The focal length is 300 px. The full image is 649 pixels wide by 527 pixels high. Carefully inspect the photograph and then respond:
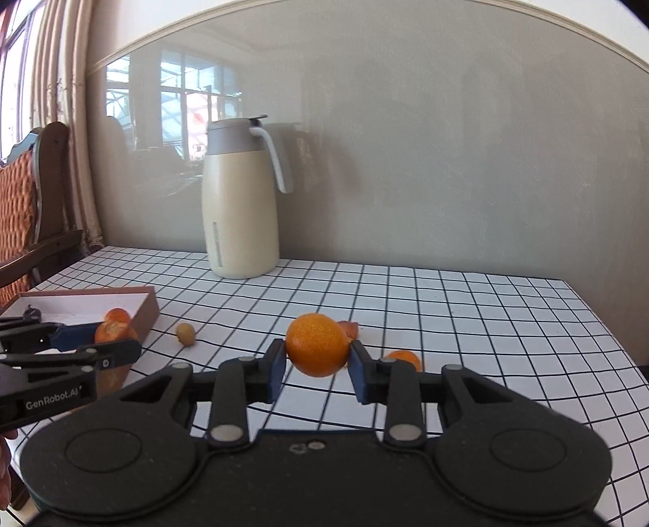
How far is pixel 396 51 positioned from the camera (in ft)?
1.392

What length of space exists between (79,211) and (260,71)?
670mm

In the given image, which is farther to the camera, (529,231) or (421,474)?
(529,231)

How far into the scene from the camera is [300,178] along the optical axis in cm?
56.9

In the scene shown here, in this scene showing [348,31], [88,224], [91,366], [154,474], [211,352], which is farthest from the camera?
[88,224]

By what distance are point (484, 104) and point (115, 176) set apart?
90.6 centimetres

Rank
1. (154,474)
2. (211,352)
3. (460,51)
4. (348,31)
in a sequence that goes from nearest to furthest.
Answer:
(154,474)
(211,352)
(460,51)
(348,31)

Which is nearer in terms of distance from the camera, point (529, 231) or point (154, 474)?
point (154, 474)

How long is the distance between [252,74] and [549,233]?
2.235 ft

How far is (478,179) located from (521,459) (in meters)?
0.555

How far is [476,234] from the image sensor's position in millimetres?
522

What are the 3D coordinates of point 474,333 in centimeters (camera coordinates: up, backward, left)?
(-7.7, -35.8, -21.0)

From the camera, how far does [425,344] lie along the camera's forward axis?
346mm

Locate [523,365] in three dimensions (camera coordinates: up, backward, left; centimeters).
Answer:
(-10.8, -28.9, -24.8)

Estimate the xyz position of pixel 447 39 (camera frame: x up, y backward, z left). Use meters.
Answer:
(0.431, -0.388, -0.239)

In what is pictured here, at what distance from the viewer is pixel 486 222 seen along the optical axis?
1.667 feet

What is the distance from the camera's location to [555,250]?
0.482 metres

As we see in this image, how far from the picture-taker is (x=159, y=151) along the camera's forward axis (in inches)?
24.39

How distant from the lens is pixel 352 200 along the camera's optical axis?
0.562 m

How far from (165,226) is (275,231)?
0.353 m

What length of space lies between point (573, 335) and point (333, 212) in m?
0.483

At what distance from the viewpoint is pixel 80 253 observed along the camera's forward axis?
0.723m

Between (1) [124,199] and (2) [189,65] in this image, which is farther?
(1) [124,199]
